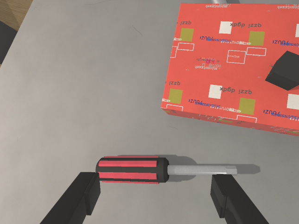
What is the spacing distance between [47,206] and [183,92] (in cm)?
22.3

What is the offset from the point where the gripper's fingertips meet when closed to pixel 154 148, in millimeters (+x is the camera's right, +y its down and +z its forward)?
(3, 3, 112)

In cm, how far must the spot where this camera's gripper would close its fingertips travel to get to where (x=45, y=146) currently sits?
20.8

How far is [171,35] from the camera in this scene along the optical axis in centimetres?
22.8

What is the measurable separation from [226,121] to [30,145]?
10.06 inches

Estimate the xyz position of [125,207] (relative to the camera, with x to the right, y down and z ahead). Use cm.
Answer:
(-2.7, 11.0, 21.2)

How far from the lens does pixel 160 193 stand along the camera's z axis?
0.204m

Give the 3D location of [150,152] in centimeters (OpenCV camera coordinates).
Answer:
(0.1, 4.8, 21.4)

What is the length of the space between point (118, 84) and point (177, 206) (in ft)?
0.521

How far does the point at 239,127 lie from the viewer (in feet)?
0.637

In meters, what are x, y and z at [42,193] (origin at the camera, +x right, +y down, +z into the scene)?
(-0.139, 0.106, 0.241)

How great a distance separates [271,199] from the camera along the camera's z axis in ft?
0.583

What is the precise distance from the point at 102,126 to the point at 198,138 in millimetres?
119

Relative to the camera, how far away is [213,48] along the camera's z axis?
164mm

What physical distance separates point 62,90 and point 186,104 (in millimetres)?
182

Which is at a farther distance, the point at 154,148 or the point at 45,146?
the point at 45,146

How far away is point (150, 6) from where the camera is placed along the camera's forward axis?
0.794ft

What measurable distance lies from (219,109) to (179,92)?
0.037 metres

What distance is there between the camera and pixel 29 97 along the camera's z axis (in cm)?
26.9

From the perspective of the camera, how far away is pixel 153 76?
227 mm

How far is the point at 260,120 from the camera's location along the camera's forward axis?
14.6 cm

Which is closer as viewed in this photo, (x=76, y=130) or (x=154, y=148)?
(x=154, y=148)
